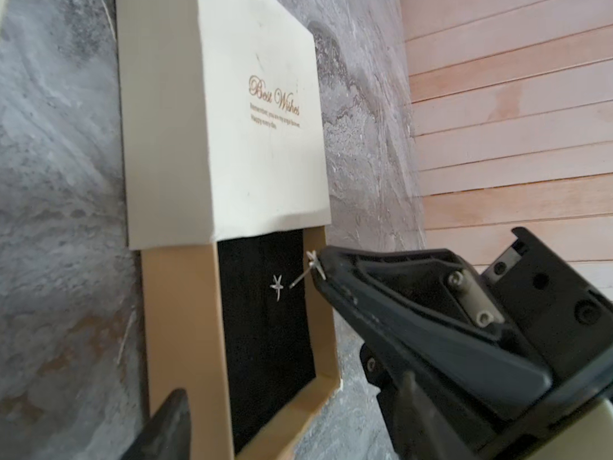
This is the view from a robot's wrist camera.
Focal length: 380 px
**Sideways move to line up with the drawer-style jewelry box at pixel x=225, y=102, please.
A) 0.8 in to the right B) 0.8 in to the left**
B

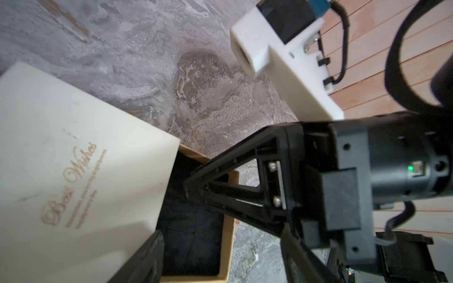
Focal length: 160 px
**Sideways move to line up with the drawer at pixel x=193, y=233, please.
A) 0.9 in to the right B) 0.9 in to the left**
B

